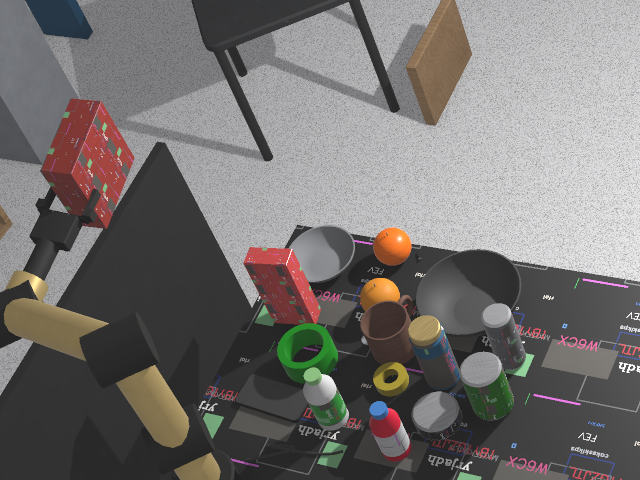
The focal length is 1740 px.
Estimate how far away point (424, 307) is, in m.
3.187
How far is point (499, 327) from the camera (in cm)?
298.9
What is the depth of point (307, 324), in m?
3.227
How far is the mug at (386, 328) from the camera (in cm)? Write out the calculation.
True size ≈ 11.2 cm
Opposite edges: (385, 301), (388, 362)
Apparent size = √((388 - 385)² + (362 - 301)²) = 61 px
Distance = focal length · true size / apparent size = 1740 · 11.2 / 61 = 319.5 cm
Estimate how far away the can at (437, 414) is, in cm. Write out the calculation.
True size ≈ 8.2 cm
Opposite edges: (415, 425), (458, 406)
Apparent size = √((458 - 415)² + (425 - 406)²) = 47 px
Distance = focal length · true size / apparent size = 1740 · 8.2 / 47 = 303.6 cm
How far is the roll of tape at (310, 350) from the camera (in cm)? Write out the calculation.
True size ≈ 10.1 cm
Opposite edges: (282, 364), (332, 341)
Apparent size = √((332 - 282)² + (364 - 341)²) = 55 px
Distance = focal length · true size / apparent size = 1740 · 10.1 / 55 = 319.5 cm
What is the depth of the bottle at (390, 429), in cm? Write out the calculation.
True size ≈ 5.2 cm
Opposite edges: (375, 437), (402, 424)
Apparent size = √((402 - 375)² + (437 - 424)²) = 30 px
Distance = focal length · true size / apparent size = 1740 · 5.2 / 30 = 301.6 cm
